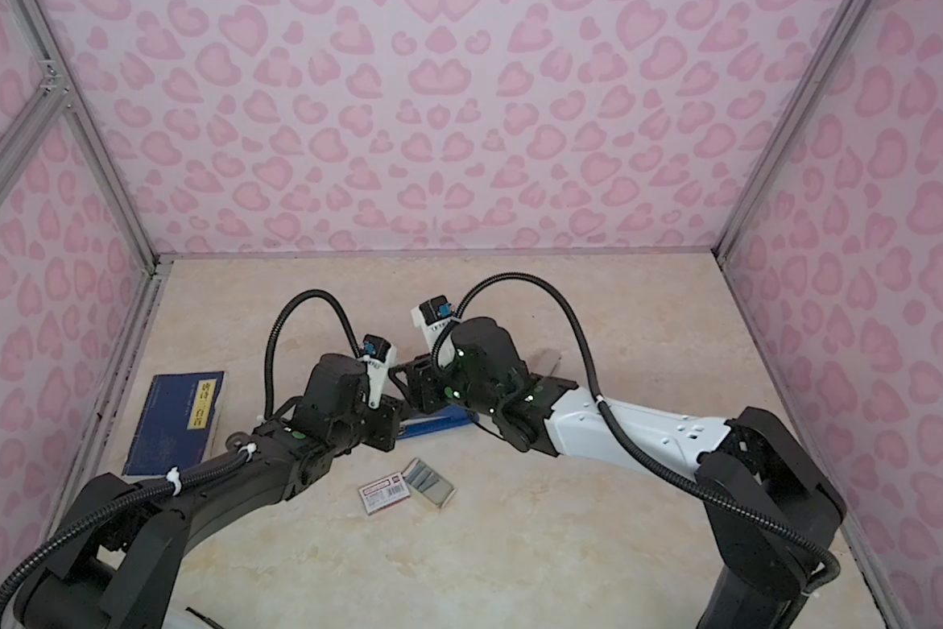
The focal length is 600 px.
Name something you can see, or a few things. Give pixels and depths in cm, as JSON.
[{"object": "red white staple box", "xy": [378, 495], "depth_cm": 89.9}, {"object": "silver staple tray", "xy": [418, 473], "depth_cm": 92.7}, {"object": "dark blue booklet", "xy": [175, 424], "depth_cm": 97.4}]
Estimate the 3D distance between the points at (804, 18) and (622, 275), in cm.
50.6
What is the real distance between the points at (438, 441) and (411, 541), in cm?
16.2
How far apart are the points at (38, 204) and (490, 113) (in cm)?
73.6
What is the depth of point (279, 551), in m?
0.860
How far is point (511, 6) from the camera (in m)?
0.898
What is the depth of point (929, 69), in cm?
79.4
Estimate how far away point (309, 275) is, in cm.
119.9
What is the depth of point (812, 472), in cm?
49.9
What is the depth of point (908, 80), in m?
0.822
